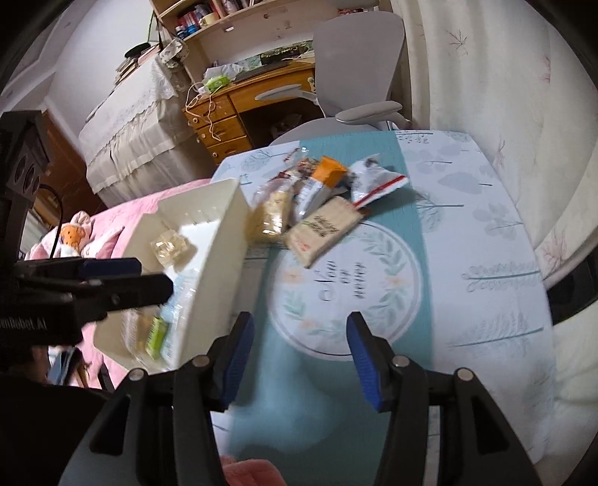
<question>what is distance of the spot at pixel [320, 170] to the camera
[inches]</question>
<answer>Approximately 13.4 in.</answer>
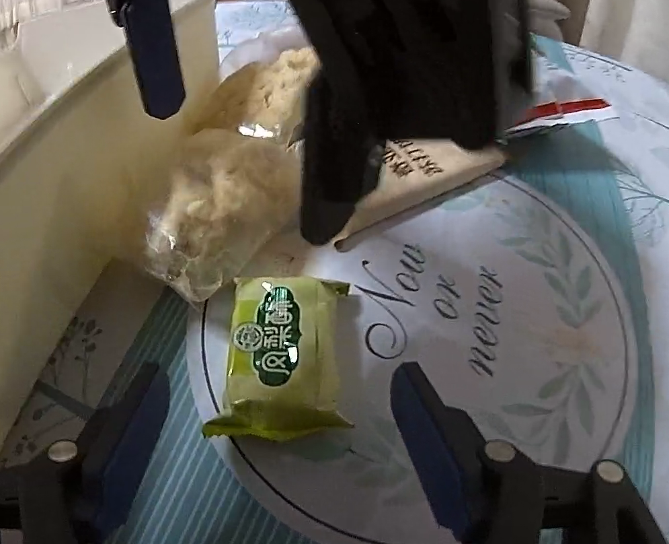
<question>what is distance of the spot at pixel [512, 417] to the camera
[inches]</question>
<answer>Approximately 5.5 in.</answer>
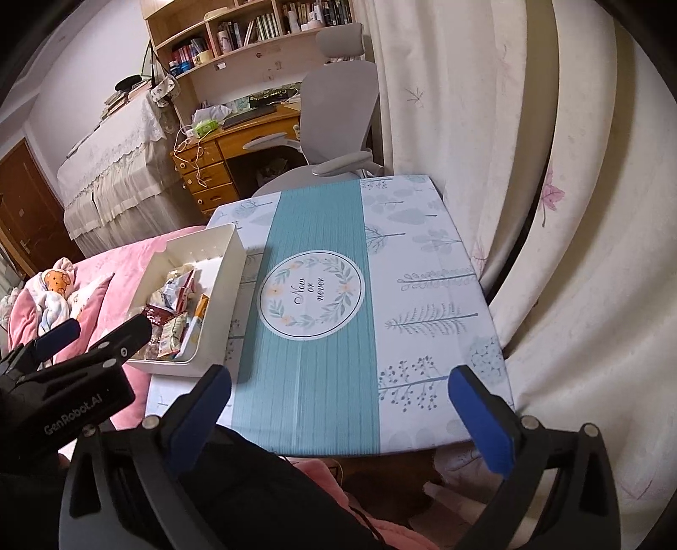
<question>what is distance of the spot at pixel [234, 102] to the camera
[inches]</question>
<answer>Approximately 53.7 in.</answer>
